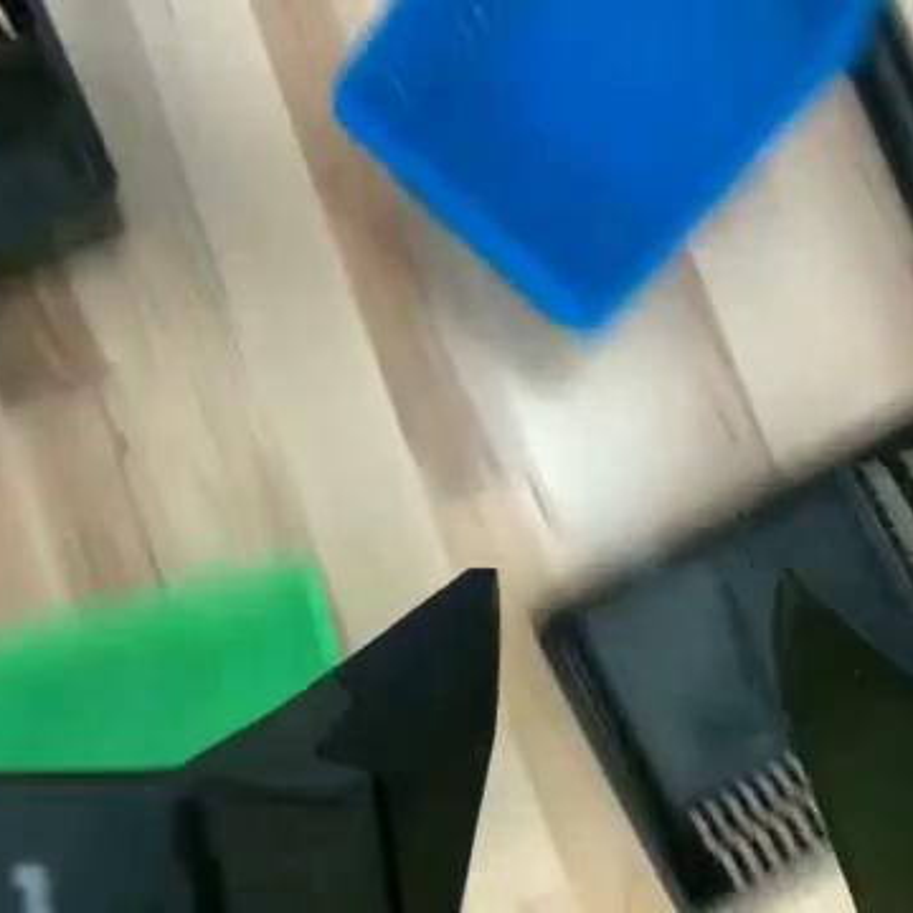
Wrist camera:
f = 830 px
I need to point straight at the green basket at (x=107, y=688). How much left/right, how much up/down (mm)? Roughly is fine.
174 left; 127 down

which direction should the robot hand go, and how much, to face the top blue basket at (x=569, y=117) straight on
(Unit: mm) Roughly is fine.
6 left; 68 up

What is the forward (approach-axis) distance from the jaw tips to the top blue basket at (x=569, y=117) (mm)? Roughly is fine. Number only.
264

Looking down the gripper's axis, how far ahead of the tips is the green basket at (x=107, y=688) (mm)? Roughly is fine. Number only.
153

